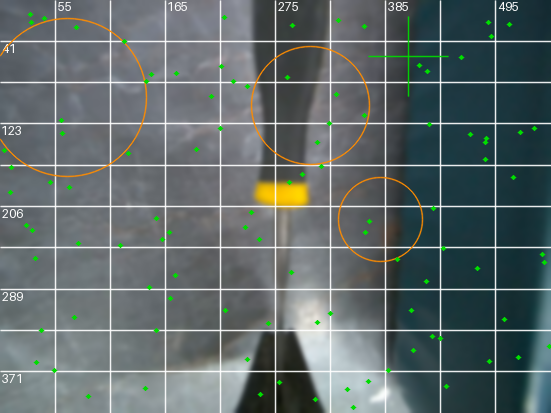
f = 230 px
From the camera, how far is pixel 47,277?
9.3cm
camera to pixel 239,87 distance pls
9.8cm
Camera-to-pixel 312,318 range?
11.2cm
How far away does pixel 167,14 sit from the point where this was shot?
9.2cm
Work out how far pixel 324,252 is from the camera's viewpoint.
11.0cm
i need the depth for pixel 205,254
10.2cm
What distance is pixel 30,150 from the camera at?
8.9cm
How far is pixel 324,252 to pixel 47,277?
11.6cm
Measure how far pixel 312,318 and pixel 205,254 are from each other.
5.9cm
